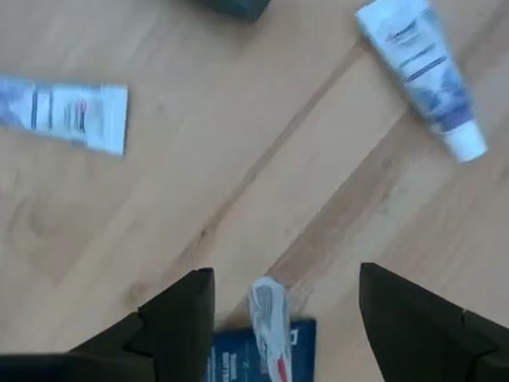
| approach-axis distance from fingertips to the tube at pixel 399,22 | 12.3 centimetres. |
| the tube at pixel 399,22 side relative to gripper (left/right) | Right. |
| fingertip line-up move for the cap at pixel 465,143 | Right: 10.6 centimetres and up: 2.1 centimetres. |
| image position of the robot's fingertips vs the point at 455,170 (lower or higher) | Lower. |
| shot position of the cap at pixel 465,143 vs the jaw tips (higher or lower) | Higher. |
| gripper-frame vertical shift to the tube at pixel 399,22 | Up: 8.2 centimetres. |
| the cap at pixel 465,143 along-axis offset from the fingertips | 10.4 centimetres. |
